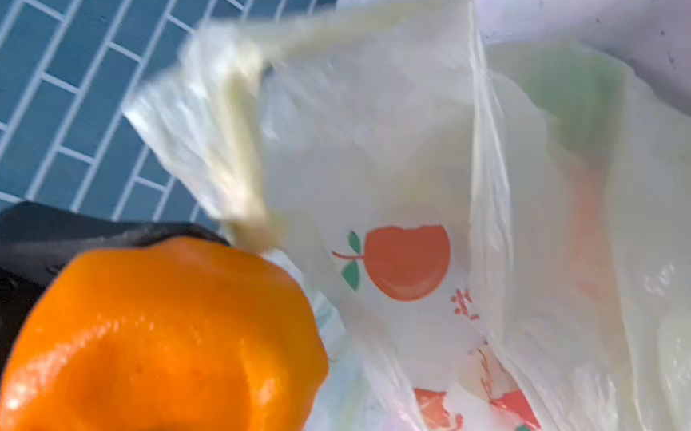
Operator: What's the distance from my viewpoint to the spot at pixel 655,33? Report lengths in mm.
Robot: 349
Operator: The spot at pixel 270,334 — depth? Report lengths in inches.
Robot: 5.2
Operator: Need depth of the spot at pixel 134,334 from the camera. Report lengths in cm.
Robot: 12.9
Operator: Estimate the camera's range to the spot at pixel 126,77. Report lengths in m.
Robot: 0.723
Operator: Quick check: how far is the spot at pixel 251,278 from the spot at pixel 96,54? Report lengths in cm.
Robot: 64.7
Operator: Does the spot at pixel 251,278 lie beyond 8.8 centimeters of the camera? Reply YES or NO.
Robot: YES
